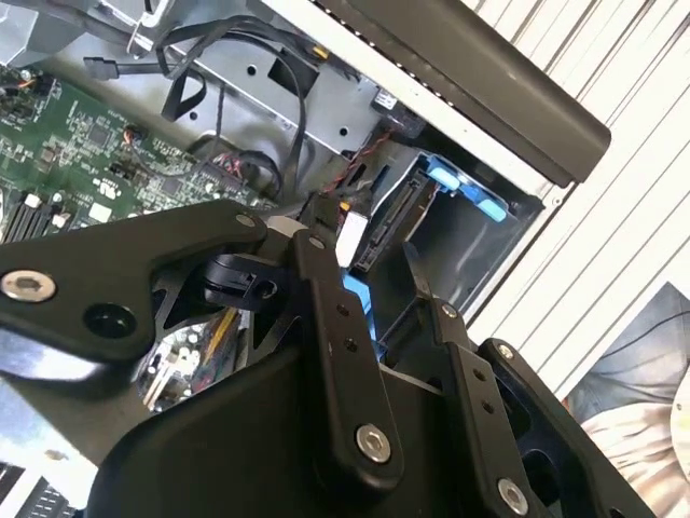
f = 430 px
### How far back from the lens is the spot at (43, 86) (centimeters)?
28.7 centimeters

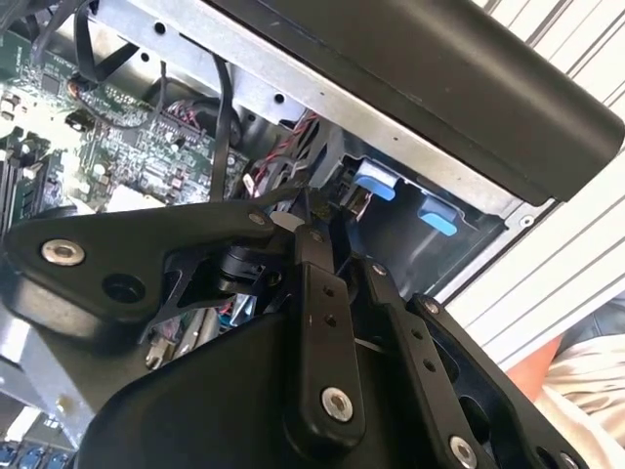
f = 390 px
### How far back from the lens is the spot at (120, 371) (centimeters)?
6.5 centimeters

